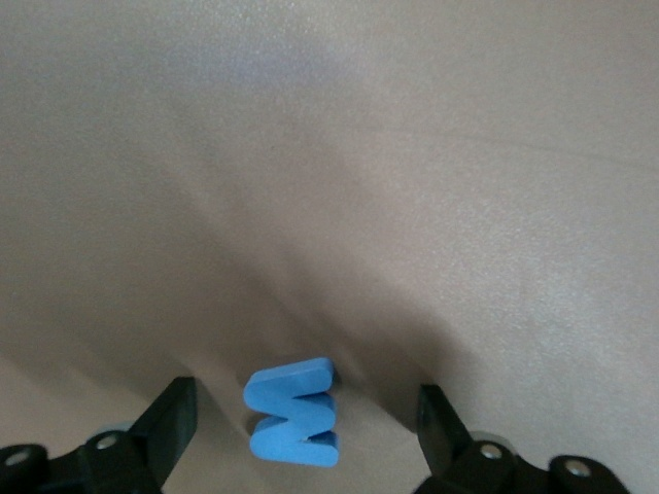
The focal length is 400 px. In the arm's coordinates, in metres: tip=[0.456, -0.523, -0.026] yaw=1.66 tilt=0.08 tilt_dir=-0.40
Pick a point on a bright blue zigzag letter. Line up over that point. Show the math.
Bright blue zigzag letter: at (289, 393)
Going straight down, the gripper lands at: (307, 402)
Error right in the picture ≈ -0.002 m
Error up in the picture ≈ 0.018 m
Picture right, in the arm's axes = (cos(yaw), sin(yaw)) = (cos(1.66), sin(1.66)) = (-0.089, 0.996)
Picture up, in the arm's axes = (-sin(yaw), cos(yaw)) = (-0.996, -0.089)
Move = error right × picture right + error up × picture up = -0.002 × (-0.089, 0.996) + 0.018 × (-0.996, -0.089) = (-0.018, -0.004) m
Goal = tip + move = (0.456, -0.523) + (-0.018, -0.004) = (0.438, -0.527) m
Length of the move = √((-0.018)² + (-0.004)²) = 0.018 m
Already lined up (within 0.02 m)? 0.018 < 0.02, so yes
